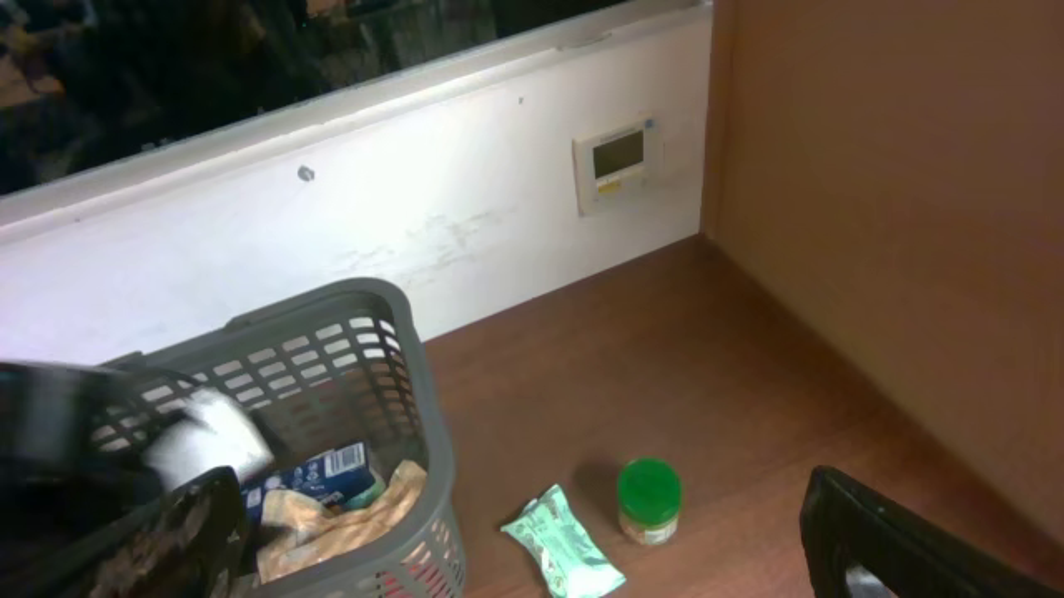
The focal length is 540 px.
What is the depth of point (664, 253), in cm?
93.1
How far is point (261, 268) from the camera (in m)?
0.683
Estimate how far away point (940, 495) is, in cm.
58.8
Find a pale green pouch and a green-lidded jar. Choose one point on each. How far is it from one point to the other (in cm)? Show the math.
Pale green pouch: at (567, 547), depth ~ 58.2 cm
Green-lidded jar: at (649, 482), depth ~ 55.9 cm
Difference across the image ~ 11.4 cm
Depth difference = 58.2 - 55.9 = 2.3 cm
Total distance = sqrt(difference across the image**2 + depth difference**2) = sqrt(11.4**2 + 2.3**2) = 11.6 cm
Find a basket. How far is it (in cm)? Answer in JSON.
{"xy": [316, 359], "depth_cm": 59.4}
